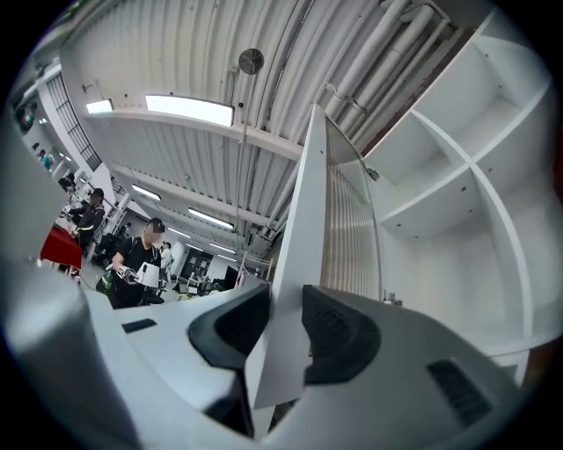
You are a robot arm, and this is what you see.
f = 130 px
the surface at (259, 308) camera range (meters): 0.082
the surface at (243, 217) z distance from camera (meters): 3.126
the surface at (262, 97)/the surface at (393, 120) farther from lens: surface at (262, 97)
Euclidean distance the surface at (262, 97) to the surface at (395, 236) (meters): 1.651
the surface at (188, 258) depth estimate (meters): 4.355
direct distance the surface at (208, 106)–the surface at (243, 217) (meters): 2.445
